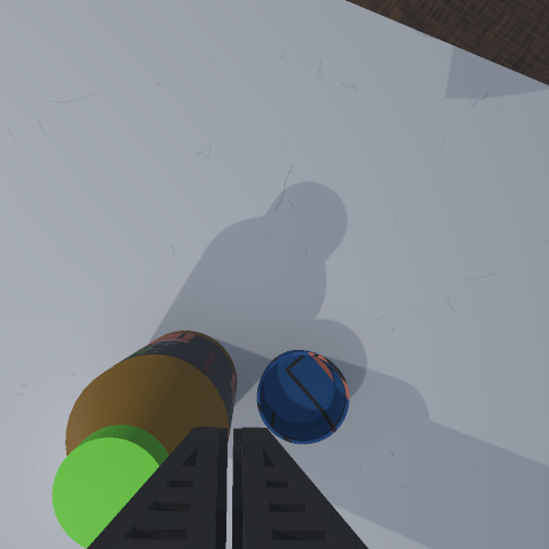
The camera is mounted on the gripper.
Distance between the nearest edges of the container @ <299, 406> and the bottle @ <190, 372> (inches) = 0.4 inches
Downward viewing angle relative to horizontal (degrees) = 88 degrees
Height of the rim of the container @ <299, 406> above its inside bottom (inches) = 1.0 inches
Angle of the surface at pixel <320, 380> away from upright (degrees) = 90 degrees
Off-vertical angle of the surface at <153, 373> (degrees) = 24 degrees
